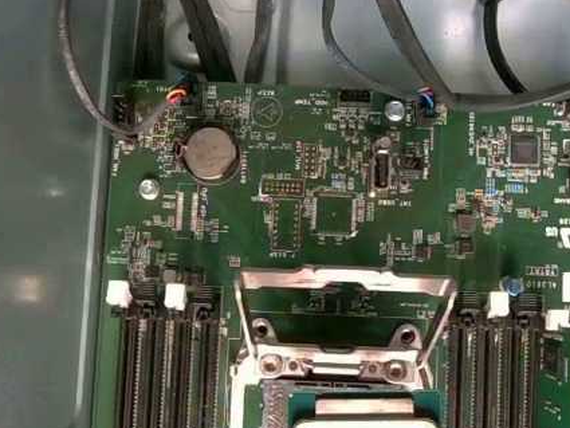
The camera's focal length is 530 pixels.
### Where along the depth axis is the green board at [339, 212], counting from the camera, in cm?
20.6 cm.

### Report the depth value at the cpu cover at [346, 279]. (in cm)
18.9 cm.

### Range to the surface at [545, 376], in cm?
18.2 cm.

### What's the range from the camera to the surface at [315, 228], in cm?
20.6 cm.

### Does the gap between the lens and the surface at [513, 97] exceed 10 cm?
Yep.

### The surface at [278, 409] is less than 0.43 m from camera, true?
Yep.

